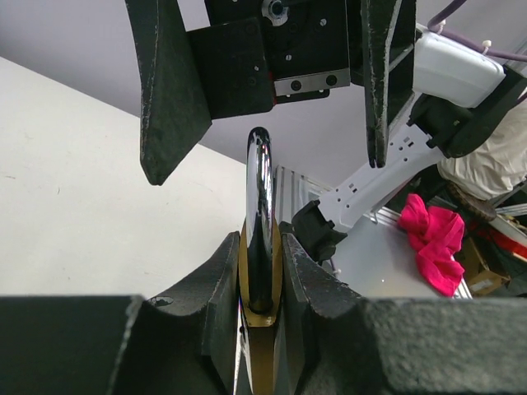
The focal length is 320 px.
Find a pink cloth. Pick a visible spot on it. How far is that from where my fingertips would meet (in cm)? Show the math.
Where the fingertips would meet: at (261, 239), depth ≈ 14.9 cm
Pink cloth: at (436, 230), depth ≈ 85.5 cm
Forward = object depth − fingertip depth = 85.5 − 14.9 = 70.6 cm
Right of the fingertips ≈ 45.8 cm
Down from the fingertips ≈ 5.6 cm
Straight-line distance = √(forward² + right² + down²) = √(70.6² + 45.8² + 5.6²) = 84.3 cm
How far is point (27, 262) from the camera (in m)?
0.422
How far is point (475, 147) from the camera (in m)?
0.441
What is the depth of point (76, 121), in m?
0.634
